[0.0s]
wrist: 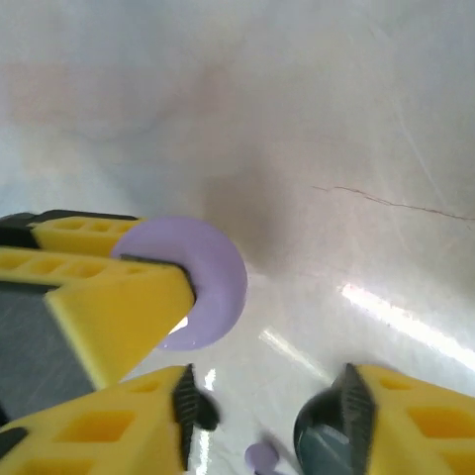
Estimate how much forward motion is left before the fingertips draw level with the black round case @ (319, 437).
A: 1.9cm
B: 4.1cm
A: 1.9cm
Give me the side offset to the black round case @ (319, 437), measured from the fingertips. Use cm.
1.7cm right.
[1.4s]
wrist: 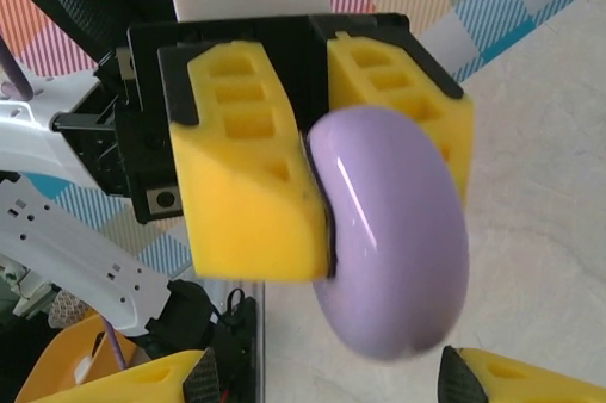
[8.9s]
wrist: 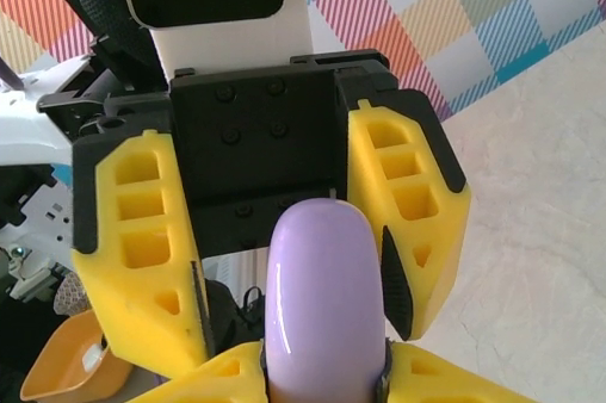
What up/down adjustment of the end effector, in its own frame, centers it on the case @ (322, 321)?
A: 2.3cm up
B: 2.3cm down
A: 2.3cm up
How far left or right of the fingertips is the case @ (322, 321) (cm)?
0.1cm left.
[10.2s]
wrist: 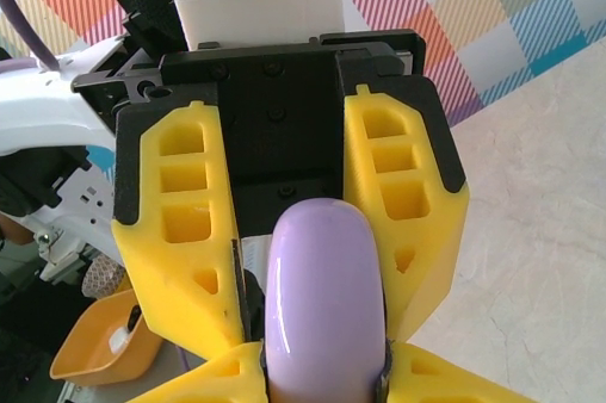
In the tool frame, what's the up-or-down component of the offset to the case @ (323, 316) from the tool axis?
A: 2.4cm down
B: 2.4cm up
B: 2.4cm up
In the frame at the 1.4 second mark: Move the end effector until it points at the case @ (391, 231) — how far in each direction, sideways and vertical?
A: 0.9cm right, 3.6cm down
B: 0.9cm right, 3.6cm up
B: 0.9cm right, 3.6cm up
